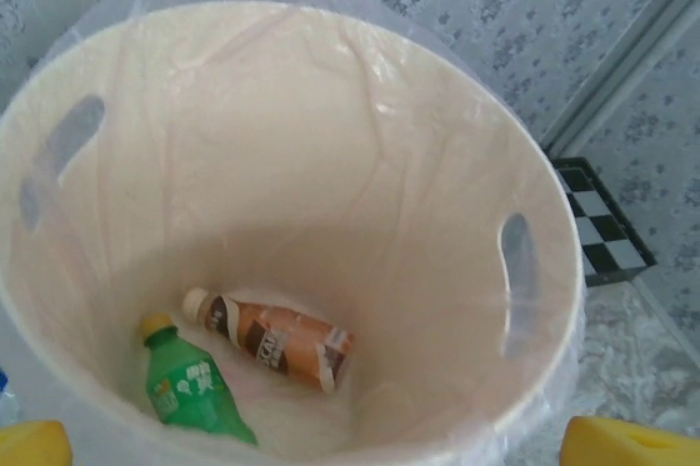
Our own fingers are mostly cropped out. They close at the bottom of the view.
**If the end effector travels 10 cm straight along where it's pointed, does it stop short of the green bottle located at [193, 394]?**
yes

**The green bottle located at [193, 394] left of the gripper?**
yes

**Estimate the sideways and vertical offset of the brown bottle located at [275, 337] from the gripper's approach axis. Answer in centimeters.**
The gripper should go 3.2 cm to the left and 17.6 cm down.

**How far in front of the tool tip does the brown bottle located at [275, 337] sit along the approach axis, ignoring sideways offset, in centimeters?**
Close to 29.5 cm.

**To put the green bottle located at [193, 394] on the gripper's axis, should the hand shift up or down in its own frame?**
In the gripper frame, pointing straight at the green bottle located at [193, 394] requires the gripper to move down.

